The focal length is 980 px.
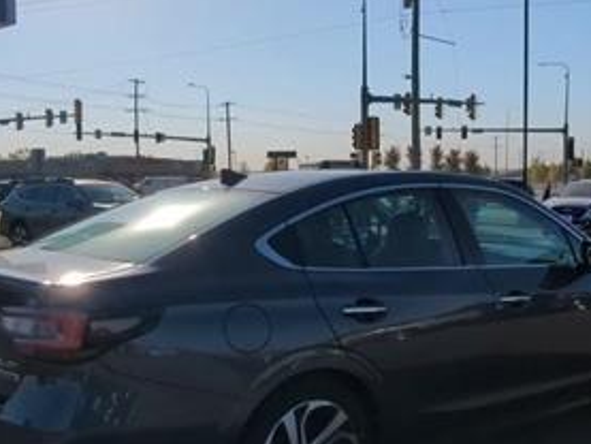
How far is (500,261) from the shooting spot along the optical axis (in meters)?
5.01

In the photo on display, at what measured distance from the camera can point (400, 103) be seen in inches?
1608

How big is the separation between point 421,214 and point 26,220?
21.3 m

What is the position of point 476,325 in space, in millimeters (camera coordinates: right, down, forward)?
(878, 501, 4708)

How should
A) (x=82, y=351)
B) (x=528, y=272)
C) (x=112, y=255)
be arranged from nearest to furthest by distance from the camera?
(x=82, y=351) → (x=112, y=255) → (x=528, y=272)

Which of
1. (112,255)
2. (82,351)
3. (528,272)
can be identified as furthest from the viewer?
(528,272)

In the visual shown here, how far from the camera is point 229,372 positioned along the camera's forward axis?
3775mm

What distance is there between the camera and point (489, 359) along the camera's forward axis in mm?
4770

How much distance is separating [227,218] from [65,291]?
828 mm

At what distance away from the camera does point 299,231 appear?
14.1 ft

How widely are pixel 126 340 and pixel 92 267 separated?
19.8 inches

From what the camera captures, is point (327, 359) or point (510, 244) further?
point (510, 244)

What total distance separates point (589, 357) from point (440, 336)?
1.32 m

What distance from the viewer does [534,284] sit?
5086mm

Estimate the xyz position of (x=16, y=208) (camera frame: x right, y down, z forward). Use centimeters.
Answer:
(-708, -35, 2517)

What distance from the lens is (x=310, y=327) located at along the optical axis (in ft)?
13.2

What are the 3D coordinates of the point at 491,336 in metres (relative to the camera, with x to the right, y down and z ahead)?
(0.97, 0.56, 4.78)

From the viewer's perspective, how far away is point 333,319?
4111 millimetres

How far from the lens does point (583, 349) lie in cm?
535

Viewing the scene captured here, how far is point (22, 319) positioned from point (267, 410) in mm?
1015

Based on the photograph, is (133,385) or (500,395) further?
(500,395)

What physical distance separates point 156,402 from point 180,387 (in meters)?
0.10

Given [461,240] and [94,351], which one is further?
[461,240]
